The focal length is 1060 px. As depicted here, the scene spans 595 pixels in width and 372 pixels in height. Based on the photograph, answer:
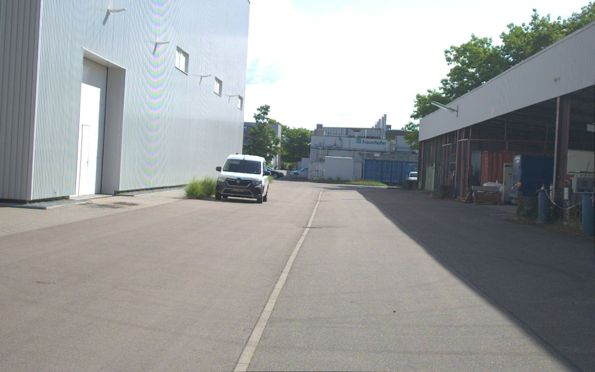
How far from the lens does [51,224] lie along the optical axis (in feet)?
68.5

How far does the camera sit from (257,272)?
15.2m

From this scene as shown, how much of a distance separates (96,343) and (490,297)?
5699 millimetres

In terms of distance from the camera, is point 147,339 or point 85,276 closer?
point 147,339

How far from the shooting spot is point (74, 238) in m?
18.1

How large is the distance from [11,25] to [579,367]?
20.8 m

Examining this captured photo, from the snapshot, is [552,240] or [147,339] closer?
[147,339]

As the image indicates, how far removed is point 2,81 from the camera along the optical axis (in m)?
26.2

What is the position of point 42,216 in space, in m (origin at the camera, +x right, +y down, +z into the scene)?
(-5.53, 0.74, 23.20)

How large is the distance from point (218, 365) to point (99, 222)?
48.1ft

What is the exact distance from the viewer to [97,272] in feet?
44.5

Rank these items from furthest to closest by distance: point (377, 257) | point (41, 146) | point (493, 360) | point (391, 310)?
point (41, 146) > point (377, 257) > point (391, 310) > point (493, 360)

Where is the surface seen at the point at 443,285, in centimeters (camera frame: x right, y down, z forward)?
(197, 137, 1414)

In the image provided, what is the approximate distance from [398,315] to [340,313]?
25.0 inches

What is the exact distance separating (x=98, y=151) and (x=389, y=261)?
1934 centimetres

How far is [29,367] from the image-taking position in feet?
25.1

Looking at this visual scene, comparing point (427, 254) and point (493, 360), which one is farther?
point (427, 254)

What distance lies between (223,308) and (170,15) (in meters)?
33.8

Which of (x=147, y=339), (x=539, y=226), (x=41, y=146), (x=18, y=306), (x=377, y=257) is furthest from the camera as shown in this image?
(x=539, y=226)

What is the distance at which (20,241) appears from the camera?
54.8 ft

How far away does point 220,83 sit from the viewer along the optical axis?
62590 millimetres

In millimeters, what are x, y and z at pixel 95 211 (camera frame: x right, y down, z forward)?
(-4932, 725, 26176)

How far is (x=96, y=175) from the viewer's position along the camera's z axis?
115 ft
